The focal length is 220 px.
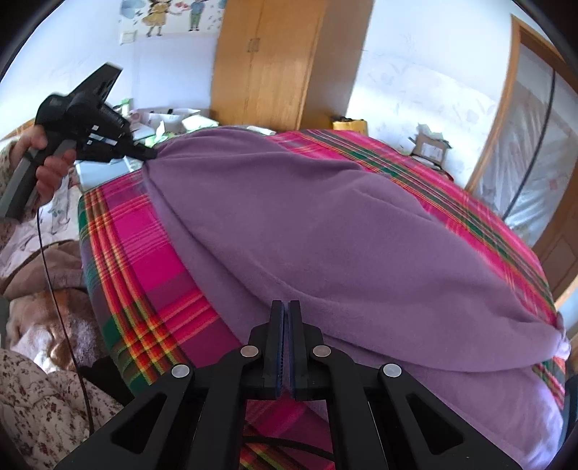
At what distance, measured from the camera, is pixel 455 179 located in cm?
107.1

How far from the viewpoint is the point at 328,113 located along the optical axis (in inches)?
46.86

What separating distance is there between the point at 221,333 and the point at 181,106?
1682 mm

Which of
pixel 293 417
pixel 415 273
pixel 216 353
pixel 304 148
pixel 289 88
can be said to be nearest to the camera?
pixel 293 417

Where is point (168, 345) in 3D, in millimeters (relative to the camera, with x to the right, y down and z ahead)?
(-71, 58, 109)

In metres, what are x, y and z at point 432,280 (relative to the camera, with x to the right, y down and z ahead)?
(0.109, 0.024, 0.143)

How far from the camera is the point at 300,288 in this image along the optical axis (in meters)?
0.141

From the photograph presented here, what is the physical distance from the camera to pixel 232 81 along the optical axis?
1.114m

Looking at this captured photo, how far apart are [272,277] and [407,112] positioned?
1.488 m

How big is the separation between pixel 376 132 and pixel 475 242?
1.308 metres

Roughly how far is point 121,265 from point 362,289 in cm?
18.4

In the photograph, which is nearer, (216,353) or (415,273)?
(216,353)

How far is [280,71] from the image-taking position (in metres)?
0.908

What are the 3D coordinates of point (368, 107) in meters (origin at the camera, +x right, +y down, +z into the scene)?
(0.538, -0.958, 1.221)

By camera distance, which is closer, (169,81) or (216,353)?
(216,353)

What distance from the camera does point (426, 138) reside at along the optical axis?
0.999m

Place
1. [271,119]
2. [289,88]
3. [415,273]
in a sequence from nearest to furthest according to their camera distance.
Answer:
1. [415,273]
2. [289,88]
3. [271,119]

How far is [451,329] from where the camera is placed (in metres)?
0.131

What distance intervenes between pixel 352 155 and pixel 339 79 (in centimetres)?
107.1

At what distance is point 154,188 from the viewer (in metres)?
0.215

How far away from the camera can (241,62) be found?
992mm

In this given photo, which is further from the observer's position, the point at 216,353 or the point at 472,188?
the point at 472,188
